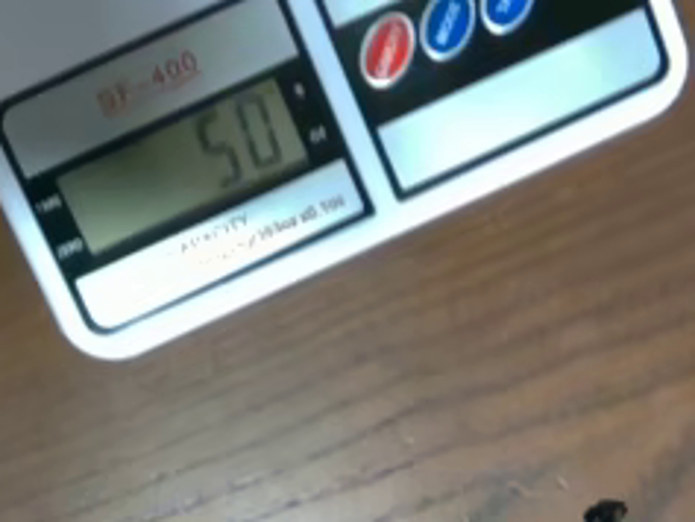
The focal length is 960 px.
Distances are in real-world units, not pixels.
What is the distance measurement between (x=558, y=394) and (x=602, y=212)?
0.044 m

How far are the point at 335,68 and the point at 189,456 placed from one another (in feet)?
0.309

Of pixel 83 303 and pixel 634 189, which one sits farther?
pixel 634 189

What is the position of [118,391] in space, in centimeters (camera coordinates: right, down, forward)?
(-5.3, 3.1, 21.7)

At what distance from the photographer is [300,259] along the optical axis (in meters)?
0.211

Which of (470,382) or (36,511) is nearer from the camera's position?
(36,511)

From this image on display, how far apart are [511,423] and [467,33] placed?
0.091 meters

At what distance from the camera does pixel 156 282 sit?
0.203 m

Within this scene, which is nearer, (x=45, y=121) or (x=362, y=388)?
(x=45, y=121)

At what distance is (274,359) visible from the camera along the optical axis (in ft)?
0.739

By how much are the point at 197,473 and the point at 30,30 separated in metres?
0.107

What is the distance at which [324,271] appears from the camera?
0.228 meters

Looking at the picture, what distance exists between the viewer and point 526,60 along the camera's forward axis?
0.719ft

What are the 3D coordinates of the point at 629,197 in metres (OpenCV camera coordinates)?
(0.064, -0.015, 0.243)

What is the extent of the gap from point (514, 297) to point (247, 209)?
70 millimetres

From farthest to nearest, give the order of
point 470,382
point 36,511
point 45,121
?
point 470,382, point 36,511, point 45,121

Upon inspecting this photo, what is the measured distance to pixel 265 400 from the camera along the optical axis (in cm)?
22.5

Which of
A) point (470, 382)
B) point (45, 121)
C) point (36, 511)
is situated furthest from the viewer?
point (470, 382)

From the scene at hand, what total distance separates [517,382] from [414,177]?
57 millimetres

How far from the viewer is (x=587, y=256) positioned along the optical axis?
241 millimetres

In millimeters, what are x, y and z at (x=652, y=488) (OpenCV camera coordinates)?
(70, 54, 246)

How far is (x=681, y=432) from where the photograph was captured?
24.7cm

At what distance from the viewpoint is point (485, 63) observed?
21.7 cm
